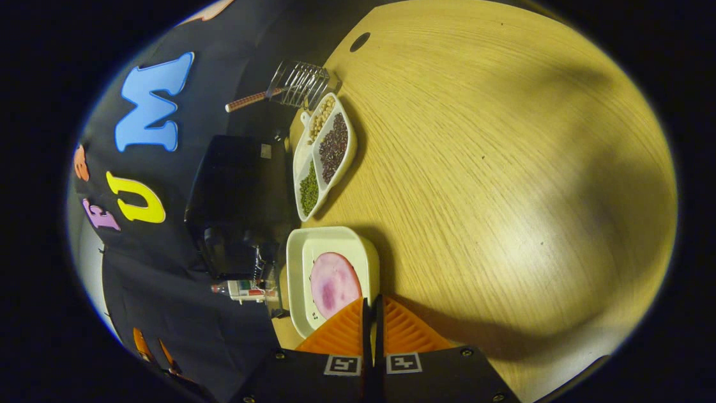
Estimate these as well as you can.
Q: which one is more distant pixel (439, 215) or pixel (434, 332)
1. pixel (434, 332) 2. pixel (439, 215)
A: 2
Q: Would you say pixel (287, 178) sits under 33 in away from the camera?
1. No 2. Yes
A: 2
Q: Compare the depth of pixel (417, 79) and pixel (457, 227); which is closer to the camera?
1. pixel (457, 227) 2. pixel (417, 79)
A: 1
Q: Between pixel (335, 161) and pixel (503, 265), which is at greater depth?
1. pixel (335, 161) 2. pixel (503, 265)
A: 1
